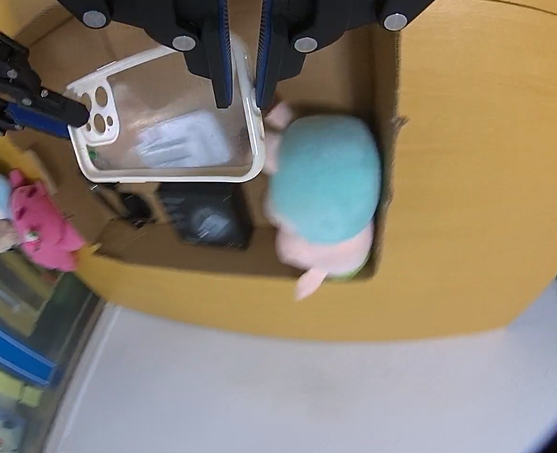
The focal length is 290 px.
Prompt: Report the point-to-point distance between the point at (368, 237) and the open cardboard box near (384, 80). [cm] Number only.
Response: 14.3

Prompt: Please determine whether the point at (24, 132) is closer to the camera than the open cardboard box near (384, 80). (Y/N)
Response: N

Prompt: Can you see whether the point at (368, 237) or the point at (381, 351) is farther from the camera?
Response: point at (381, 351)

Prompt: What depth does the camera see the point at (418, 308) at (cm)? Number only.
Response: 55.0

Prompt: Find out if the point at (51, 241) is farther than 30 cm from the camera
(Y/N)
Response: Y

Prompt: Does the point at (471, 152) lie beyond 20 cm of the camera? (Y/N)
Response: Y

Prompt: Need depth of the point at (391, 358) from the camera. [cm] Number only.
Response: 69.2

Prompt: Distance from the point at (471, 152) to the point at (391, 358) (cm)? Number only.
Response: 61.9

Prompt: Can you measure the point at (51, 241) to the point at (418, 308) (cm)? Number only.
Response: 76.4

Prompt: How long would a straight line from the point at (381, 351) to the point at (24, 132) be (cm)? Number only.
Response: 89.7

